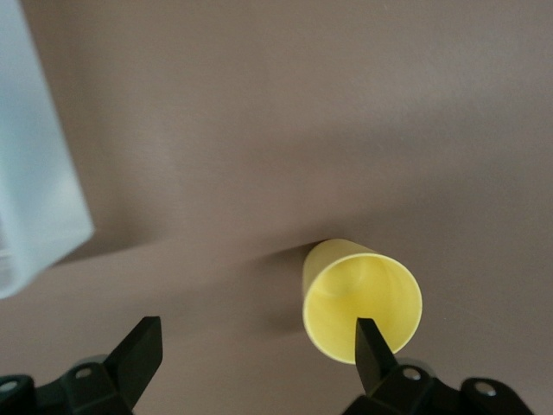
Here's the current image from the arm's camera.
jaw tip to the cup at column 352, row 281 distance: 5.8 inches
